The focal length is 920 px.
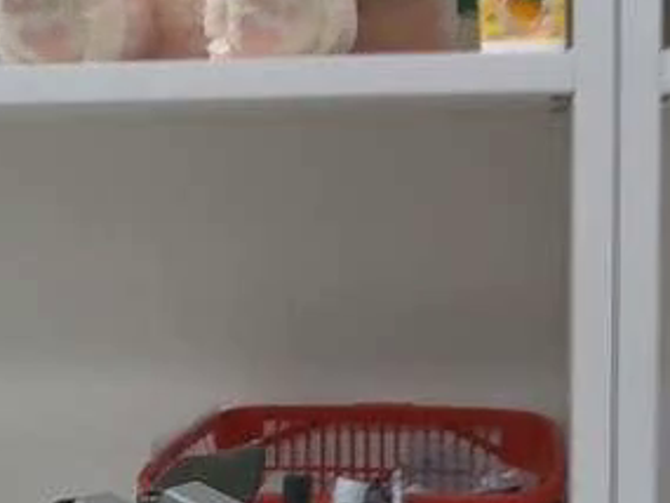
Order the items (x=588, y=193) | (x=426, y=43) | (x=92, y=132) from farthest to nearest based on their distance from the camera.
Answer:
(x=92, y=132) → (x=426, y=43) → (x=588, y=193)

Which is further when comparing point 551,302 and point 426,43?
point 551,302

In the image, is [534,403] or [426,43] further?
[534,403]

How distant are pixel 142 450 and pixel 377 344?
0.671 ft

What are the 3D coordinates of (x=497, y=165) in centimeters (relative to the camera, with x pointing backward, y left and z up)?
(-64.5, -11.5, 6.1)

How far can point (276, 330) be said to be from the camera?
0.695 metres

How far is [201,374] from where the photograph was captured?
713 millimetres

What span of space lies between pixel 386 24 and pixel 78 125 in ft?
0.871

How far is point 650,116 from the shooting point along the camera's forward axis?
1.290 ft

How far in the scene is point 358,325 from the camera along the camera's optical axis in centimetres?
68.1

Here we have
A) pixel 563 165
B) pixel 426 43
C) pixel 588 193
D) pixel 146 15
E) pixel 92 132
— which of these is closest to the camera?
pixel 588 193

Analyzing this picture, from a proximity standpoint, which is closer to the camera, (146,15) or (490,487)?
(146,15)

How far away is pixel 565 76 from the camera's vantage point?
40.0 cm

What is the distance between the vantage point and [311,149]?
673 mm

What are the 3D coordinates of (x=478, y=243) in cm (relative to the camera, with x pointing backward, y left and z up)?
(-65.5, -10.3, 0.6)

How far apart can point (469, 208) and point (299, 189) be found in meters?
0.124

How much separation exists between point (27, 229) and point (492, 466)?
0.393 meters

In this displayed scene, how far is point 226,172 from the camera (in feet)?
2.263

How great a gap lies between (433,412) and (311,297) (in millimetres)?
123

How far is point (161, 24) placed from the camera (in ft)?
1.730

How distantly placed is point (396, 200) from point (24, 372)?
0.323 meters

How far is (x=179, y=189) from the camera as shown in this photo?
699mm

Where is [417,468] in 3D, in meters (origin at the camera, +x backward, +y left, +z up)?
(-0.667, -0.060, -0.158)
